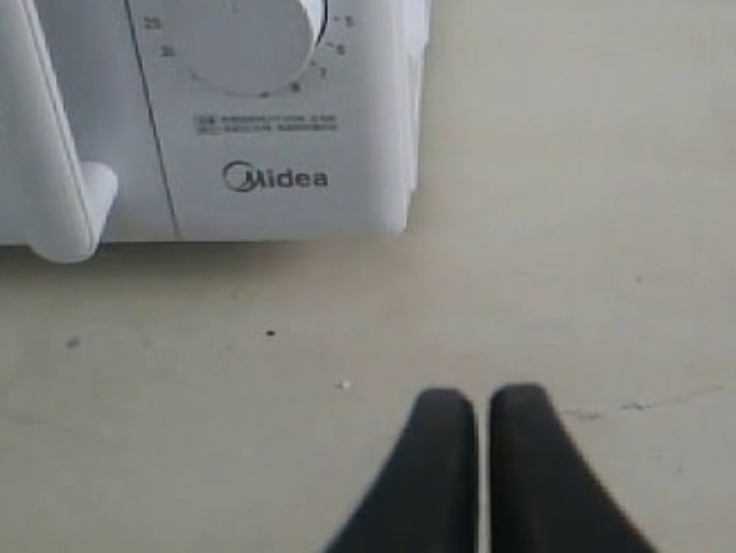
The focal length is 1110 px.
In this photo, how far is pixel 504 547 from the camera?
9.5 centimetres

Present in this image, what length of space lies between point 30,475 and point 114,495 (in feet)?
0.091

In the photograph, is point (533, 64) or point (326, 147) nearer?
point (326, 147)

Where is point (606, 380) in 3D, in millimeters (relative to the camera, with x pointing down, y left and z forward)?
(34, -77, 361)

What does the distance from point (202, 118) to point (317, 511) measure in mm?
129

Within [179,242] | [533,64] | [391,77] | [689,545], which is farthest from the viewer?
[533,64]

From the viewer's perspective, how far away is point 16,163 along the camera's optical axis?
35.0 cm

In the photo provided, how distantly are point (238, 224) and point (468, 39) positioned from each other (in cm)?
20.3

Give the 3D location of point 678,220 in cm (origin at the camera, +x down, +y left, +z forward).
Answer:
(-2.1, -12.0, 42.2)

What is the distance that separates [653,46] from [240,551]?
32.7 cm

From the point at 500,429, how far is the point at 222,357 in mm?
282

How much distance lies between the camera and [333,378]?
37.2cm

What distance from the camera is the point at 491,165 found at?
1.503 feet

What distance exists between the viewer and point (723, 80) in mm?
497

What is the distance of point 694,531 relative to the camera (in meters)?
0.315

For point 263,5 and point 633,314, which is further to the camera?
point 633,314

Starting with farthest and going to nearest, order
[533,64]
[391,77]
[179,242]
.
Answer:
[533,64], [179,242], [391,77]

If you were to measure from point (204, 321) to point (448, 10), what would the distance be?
249 mm

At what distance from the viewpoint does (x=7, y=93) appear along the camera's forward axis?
332 mm

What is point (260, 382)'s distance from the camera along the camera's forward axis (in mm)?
372

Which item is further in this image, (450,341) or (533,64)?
(533,64)

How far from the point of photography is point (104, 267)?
424 millimetres

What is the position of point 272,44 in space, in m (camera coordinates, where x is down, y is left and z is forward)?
(-0.069, 0.028, 0.328)
